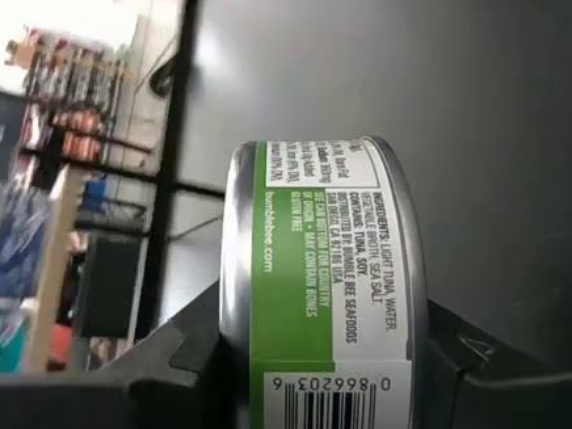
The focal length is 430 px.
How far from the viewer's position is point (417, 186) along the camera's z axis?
22.0 centimetres

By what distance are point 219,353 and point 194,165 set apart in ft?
1.496

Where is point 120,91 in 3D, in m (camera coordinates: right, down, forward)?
(-1.989, -1.475, 4.961)

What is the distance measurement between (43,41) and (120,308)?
12.629 ft

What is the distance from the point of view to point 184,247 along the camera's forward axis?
1.576ft

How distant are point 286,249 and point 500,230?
14.0 centimetres

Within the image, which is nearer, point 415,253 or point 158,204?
point 415,253

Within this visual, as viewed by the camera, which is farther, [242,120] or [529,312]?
[242,120]

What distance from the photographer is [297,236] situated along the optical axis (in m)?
0.071

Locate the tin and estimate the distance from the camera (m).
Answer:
(319,286), 0.068 m

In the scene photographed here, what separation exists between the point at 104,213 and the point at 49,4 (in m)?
3.306

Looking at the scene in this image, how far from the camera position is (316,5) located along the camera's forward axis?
1.122ft

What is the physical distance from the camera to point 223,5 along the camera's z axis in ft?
1.767

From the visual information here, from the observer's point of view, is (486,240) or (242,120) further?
(242,120)

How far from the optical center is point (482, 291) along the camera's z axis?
0.180 metres

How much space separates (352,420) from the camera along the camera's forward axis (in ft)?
0.222

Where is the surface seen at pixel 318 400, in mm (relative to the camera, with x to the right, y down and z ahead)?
(5, 29, 66)

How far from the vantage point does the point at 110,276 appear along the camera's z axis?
8.333 ft
